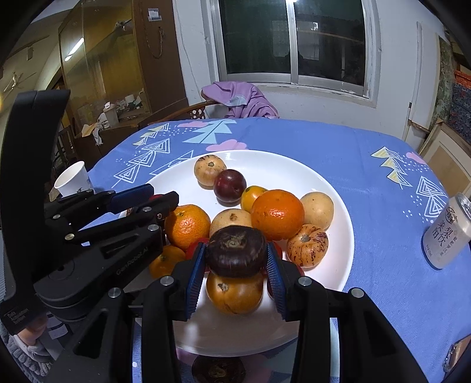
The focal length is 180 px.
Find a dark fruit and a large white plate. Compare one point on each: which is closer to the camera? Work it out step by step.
Dark fruit: pixel (229, 182), depth: about 20.5 cm
Large white plate: pixel (211, 333), depth: about 11.4 cm
Comparison: 11.4 < 20.5
Answer: large white plate
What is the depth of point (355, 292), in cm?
6.2
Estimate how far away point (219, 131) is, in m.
0.401
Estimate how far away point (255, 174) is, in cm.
25.4
